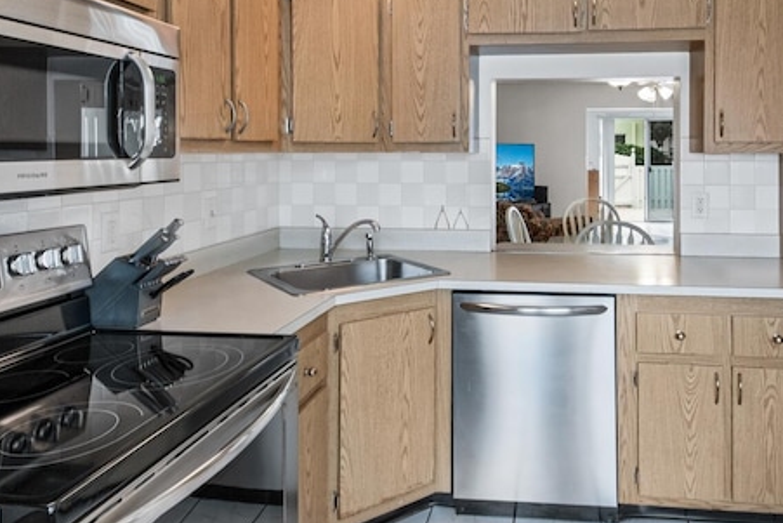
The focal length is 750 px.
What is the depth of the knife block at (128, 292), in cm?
192.3
